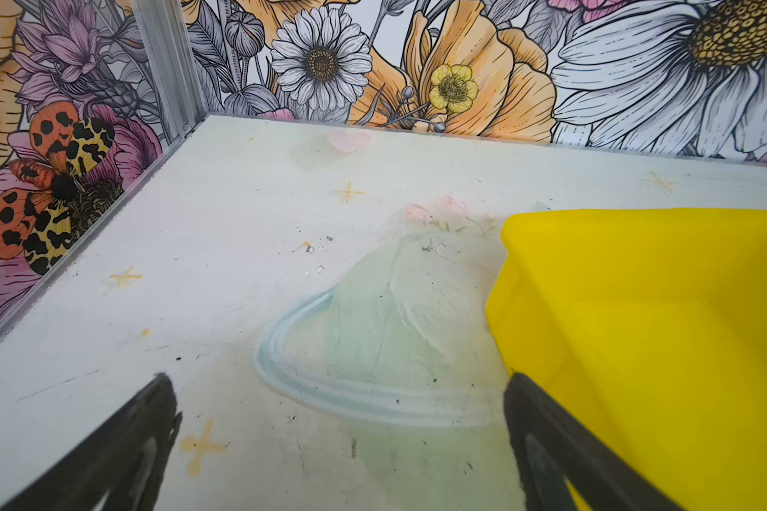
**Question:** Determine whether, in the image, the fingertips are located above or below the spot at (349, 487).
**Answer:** Above

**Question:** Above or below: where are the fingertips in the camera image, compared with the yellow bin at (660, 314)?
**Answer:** Below

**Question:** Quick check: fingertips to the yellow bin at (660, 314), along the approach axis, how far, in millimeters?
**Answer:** 116mm

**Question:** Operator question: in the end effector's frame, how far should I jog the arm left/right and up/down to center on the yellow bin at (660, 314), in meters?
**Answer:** Right by 0.228m / down by 0.083m

